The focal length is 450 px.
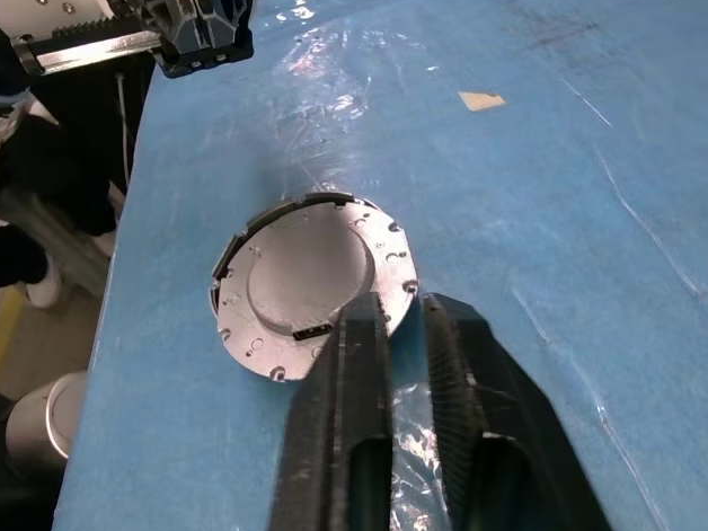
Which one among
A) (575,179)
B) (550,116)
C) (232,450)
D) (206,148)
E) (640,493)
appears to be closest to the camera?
(640,493)

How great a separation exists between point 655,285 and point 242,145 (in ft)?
0.955

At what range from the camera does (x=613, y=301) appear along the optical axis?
204 millimetres

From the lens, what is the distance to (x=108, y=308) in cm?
27.3

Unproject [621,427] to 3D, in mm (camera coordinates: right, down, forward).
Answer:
(103, 63, 171)

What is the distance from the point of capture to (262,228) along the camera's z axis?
0.232 m

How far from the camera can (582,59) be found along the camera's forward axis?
12.88 inches

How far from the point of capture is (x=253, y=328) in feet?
0.648

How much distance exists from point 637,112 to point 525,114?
0.066 metres

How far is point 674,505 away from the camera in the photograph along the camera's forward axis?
0.502 feet

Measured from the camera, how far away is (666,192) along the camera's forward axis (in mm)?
236

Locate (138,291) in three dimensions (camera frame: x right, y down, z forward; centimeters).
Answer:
(-13.5, 1.6, 27.6)

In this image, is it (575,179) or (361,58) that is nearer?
(575,179)

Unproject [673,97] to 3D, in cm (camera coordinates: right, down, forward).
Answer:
(20.1, -10.6, 27.9)

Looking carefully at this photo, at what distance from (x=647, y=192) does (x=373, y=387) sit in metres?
0.238

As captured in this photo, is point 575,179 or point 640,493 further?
point 575,179

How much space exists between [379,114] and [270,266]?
0.598 ft

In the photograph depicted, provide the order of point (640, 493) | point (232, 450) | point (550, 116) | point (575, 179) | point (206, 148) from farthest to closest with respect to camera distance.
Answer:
point (206, 148), point (550, 116), point (575, 179), point (232, 450), point (640, 493)

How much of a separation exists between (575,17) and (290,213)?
0.309 metres

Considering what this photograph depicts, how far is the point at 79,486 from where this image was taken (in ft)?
0.674

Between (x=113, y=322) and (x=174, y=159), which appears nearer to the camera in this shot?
(x=113, y=322)

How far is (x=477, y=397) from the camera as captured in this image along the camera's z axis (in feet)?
0.214

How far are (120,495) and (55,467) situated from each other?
0.535ft
